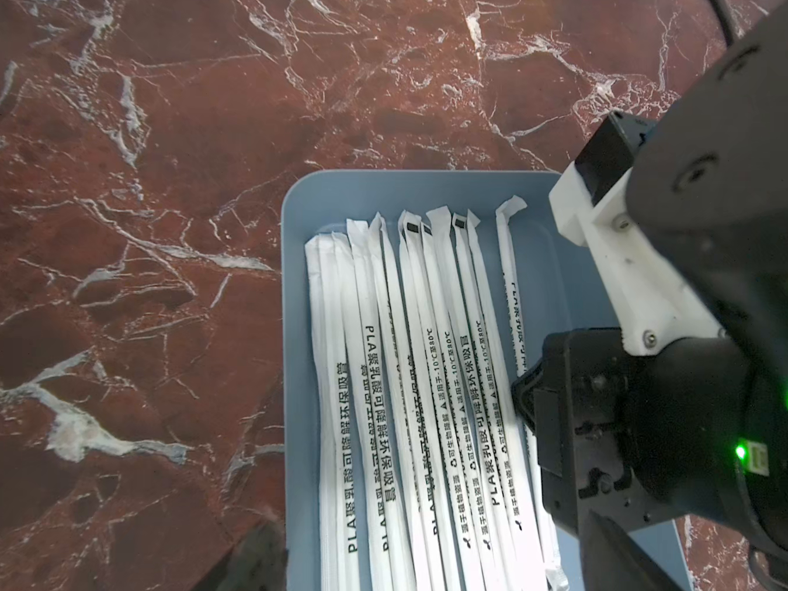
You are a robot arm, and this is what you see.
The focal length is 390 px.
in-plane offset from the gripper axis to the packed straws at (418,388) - left: 0.8 cm; down: 5.0 cm
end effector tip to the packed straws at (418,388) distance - 13.0 cm
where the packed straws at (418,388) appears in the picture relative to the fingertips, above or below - above
